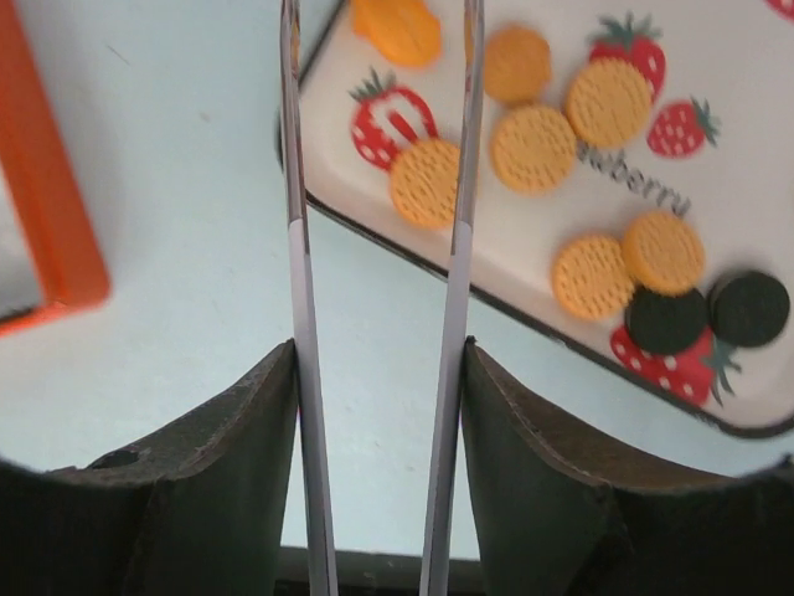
(1) If the camera image were mistakenly flipped horizontally, would the dark cookie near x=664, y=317 appear to the right or left of the gripper?
A. left
B. right
Solution: A
(2) Which edge of the image, left or right, is the dark cookie closer to than the gripper is?
A. left
B. right
Solution: B
